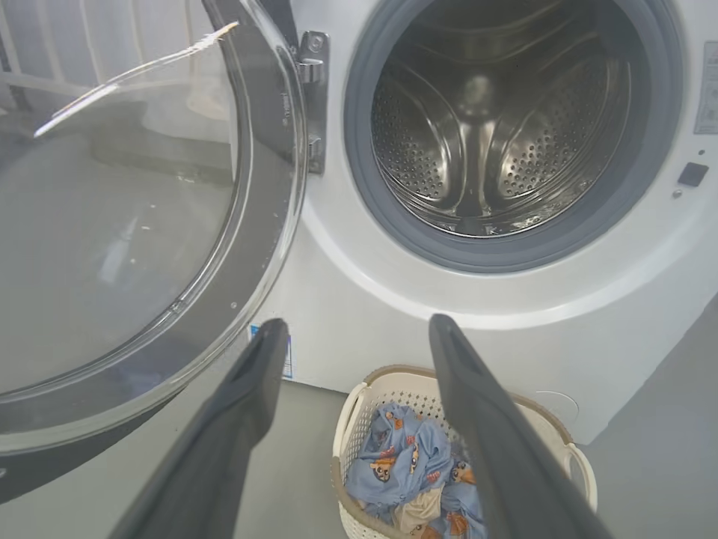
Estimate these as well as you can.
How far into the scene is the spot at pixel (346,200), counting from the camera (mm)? 439 mm
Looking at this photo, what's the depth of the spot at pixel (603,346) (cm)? 46.8 cm
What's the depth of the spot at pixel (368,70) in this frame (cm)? 35.2 cm
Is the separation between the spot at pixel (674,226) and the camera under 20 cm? No
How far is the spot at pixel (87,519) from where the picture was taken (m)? 0.450 m
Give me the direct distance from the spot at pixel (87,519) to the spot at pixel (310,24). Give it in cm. 61.5 cm
